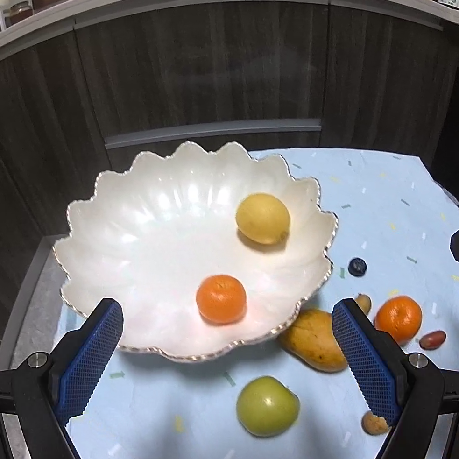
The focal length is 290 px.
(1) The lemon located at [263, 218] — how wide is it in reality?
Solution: roughly 2.3 inches
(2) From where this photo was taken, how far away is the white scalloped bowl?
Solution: roughly 14.0 inches
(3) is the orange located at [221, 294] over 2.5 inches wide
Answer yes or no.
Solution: no
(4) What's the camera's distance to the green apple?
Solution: roughly 6.6 inches
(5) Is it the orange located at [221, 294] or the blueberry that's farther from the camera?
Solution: the blueberry
